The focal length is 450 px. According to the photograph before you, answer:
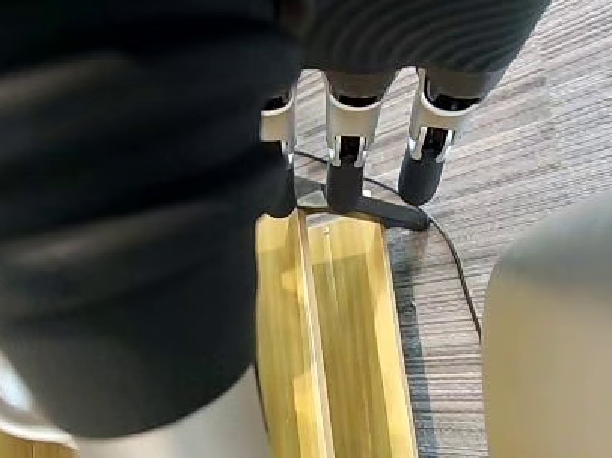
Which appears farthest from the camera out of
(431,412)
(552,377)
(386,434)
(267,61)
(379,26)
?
(431,412)

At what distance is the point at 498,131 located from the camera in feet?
1.864

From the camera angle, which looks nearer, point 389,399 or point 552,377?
point 552,377

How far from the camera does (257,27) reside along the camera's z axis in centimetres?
4.8

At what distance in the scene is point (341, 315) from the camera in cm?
56.5

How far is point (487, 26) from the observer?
7.6cm

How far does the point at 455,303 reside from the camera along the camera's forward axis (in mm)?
591

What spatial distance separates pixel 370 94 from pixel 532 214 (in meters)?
0.498

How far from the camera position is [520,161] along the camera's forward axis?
0.549m

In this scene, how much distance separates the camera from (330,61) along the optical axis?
7.8 centimetres

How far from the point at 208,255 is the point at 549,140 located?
1.884 ft

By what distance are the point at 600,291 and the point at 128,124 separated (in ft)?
0.429

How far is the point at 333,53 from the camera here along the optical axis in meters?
0.076

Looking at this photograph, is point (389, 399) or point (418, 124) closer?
point (418, 124)

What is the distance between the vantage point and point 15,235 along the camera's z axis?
4.7 cm

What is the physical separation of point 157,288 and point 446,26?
60mm

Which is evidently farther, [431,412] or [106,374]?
[431,412]

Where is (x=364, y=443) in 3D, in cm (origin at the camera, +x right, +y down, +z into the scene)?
(7.2, 26.6, 54.2)

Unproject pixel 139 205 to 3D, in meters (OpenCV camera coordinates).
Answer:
(-0.018, -0.002, 0.049)

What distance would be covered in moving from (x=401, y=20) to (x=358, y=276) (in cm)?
50.9

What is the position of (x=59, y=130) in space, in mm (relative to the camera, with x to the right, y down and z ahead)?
(-22, -9, 42)

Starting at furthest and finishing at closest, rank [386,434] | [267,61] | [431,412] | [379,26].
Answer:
[431,412]
[386,434]
[379,26]
[267,61]

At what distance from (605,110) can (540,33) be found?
0.412 ft
